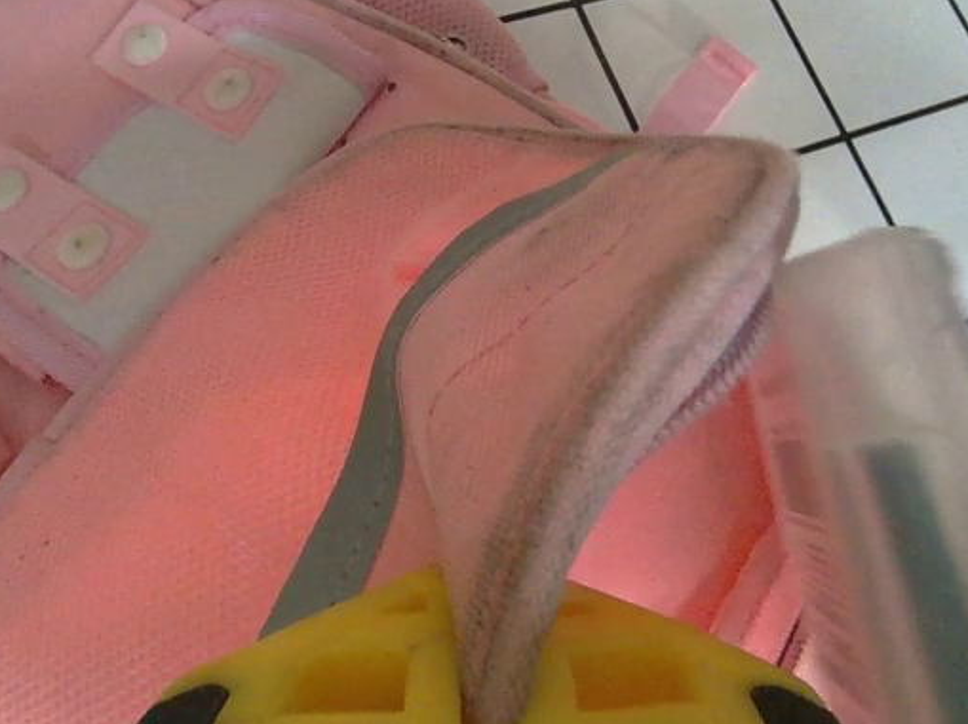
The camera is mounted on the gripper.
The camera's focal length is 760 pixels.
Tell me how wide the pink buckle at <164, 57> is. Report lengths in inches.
1
